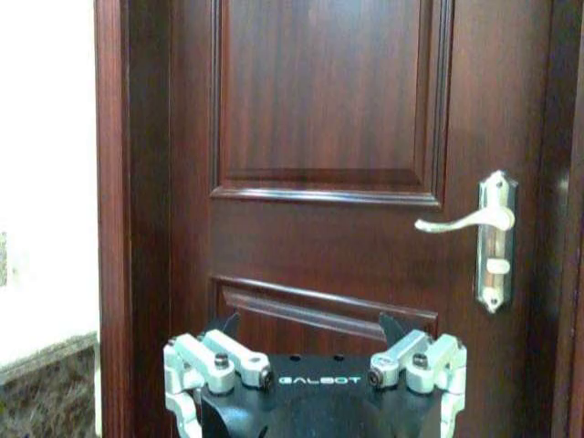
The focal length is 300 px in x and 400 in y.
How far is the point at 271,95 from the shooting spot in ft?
1.866

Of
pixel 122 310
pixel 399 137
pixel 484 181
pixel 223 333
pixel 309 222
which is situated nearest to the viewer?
pixel 223 333

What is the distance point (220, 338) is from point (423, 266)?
40.2 cm

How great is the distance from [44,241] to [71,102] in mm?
258

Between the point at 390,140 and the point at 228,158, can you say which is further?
the point at 228,158

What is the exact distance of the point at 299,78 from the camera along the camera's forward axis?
1.784ft

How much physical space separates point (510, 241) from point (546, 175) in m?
0.074

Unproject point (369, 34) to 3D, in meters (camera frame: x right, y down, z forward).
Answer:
(0.120, -0.231, 0.489)

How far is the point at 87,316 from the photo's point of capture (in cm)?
64.0

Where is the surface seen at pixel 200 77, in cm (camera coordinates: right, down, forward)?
(-20.3, -23.3, 63.7)

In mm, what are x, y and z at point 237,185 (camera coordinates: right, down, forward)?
(-118, -57, 610)

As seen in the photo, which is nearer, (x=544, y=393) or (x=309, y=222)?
(x=544, y=393)

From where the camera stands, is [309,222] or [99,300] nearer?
[309,222]

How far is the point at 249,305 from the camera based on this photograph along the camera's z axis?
60.9 cm

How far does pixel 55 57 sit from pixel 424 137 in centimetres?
83.1

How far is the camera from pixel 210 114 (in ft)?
2.067

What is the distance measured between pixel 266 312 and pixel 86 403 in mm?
422

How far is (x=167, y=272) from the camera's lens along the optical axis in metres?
0.682

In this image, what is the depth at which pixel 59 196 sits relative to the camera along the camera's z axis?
2.310ft

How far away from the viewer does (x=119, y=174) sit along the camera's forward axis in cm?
58.5

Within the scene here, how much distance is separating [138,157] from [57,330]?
0.299 metres

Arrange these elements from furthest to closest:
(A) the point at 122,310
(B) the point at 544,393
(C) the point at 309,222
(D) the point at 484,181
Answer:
(A) the point at 122,310, (C) the point at 309,222, (D) the point at 484,181, (B) the point at 544,393

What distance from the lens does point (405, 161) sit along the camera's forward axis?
47.3cm
